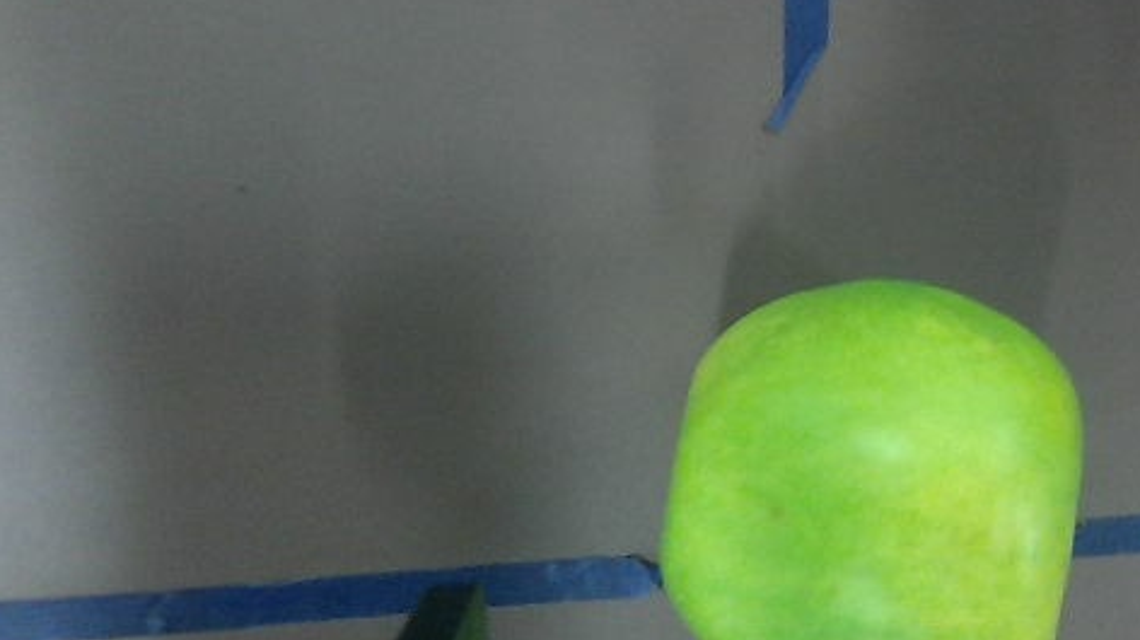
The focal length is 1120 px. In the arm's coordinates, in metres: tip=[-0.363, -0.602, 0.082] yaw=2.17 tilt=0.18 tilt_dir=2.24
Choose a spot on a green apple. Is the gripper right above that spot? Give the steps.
Green apple: at (868, 530)
Spot straight below the gripper: (780, 532)
Offset right in the picture ≈ 0.013 m
Offset up in the picture ≈ 0.002 m
Picture right, in the arm's axes = (cos(yaw), sin(yaw)) = (cos(2.17), sin(2.17)) = (-0.564, 0.826)
Picture up, in the arm's axes = (-sin(yaw), cos(yaw)) = (-0.826, -0.564)
Move = offset right × picture right + offset up × picture up = 0.013 × (-0.564, 0.826) + 0.002 × (-0.826, -0.564) = (-0.009, 0.010) m
New position = tip + move = (-0.363, -0.602) + (-0.009, 0.010) = (-0.372, -0.592) m
Length of the move = √((-0.009)² + 0.010²) = 0.013 m
Lined up (within 0.02 m)? 0.013 < 0.02, so yes
